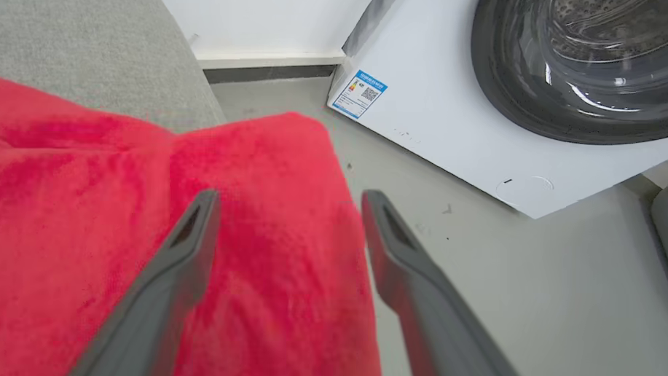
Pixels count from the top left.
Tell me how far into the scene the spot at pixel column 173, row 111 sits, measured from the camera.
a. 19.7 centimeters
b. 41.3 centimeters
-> a. 19.7 centimeters
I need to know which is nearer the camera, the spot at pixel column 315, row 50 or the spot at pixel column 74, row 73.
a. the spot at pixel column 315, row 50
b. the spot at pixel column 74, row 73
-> b. the spot at pixel column 74, row 73
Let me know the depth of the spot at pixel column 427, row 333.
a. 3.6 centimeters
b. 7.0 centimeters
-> b. 7.0 centimeters
